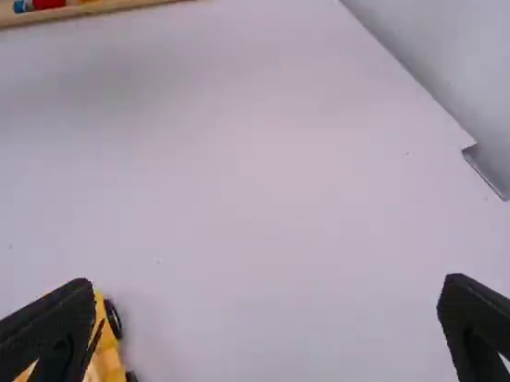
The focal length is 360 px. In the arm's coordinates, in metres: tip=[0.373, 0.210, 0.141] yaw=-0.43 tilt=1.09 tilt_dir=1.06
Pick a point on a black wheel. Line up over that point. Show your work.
Black wheel: at (110, 308)
Spot straight below the gripper: (233, 376)
Gap right in the picture ≈ -0.084 m
Gap up in the picture ≈ 0.037 m
Picture right, in the arm's axes = (cos(yaw), sin(yaw)) = (cos(-0.43), sin(-0.43)) = (0.909, -0.417)
Picture up, in the arm's axes = (-sin(yaw), cos(yaw)) = (0.417, 0.909)
Move = gap right * picture right + gap up * picture up = -0.084 * (0.909, -0.417) + 0.037 * (0.417, 0.909) = (-0.061, 0.069) m
New position = tip + move = (0.373, 0.210) + (-0.061, 0.069) = (0.312, 0.279) m
Length of the move = sqrt((-0.061)^2 + 0.069^2) = 0.092 m
Already lined up (within 0.02 m)? 0.092 >= 0.02, so no
